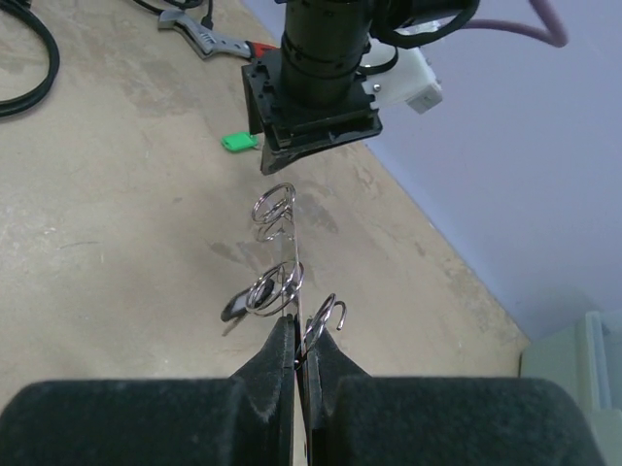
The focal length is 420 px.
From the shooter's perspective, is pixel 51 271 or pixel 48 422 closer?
pixel 48 422

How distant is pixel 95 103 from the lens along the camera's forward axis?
39.0 cm

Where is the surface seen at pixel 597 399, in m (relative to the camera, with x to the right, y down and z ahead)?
(0.303, 0.177, 0.443)

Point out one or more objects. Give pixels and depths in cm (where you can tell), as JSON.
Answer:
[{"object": "green key", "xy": [240, 143], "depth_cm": 47.2}, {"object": "keyring", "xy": [297, 267]}, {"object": "red-handled wrench", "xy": [212, 40], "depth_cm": 52.4}]

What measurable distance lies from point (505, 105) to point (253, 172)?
1.135ft

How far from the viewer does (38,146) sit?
0.337 meters

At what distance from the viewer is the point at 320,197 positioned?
518mm

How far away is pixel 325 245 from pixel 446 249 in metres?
0.244

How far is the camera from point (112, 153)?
37.4cm

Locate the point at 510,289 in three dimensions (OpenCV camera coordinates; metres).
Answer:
(0.314, 0.089, 0.663)

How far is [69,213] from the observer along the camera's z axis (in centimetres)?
32.6

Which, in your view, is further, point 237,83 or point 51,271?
point 237,83

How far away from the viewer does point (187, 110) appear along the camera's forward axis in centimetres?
45.6

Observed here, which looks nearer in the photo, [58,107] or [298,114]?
[298,114]

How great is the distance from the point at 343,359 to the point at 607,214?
0.595 meters

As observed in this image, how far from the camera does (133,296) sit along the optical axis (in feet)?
1.064

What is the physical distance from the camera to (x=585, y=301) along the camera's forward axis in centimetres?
61.5

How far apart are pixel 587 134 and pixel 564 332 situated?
25.9cm
